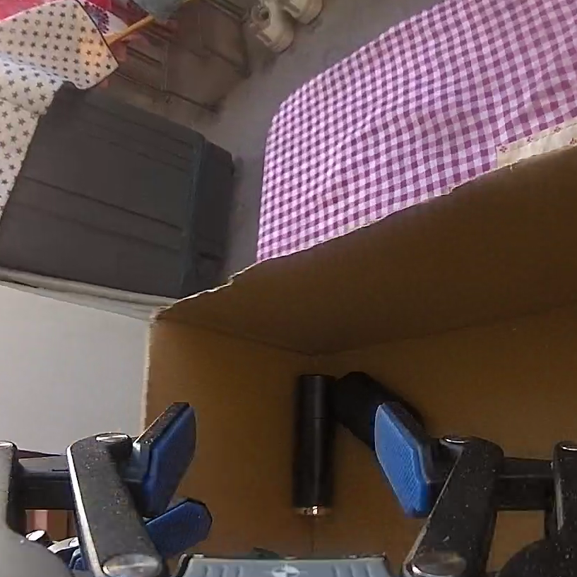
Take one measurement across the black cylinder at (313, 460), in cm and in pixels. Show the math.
Physical size ≈ 7.5 cm
Edge pixels: (311, 515), (317, 374)
Apparent size = √((317 - 311)² + (515 - 374)²) = 141 px
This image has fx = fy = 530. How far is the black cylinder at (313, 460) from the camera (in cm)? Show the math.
Depth = focal length × physical size / apparent size = 530 × 7.5 / 141 = 28.2 cm
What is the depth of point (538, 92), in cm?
22.6
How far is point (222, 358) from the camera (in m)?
0.26
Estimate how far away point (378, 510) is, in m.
0.24
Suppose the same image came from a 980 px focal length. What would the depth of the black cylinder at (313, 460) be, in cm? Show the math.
Depth = focal length × physical size / apparent size = 980 × 7.5 / 141 = 52.1 cm
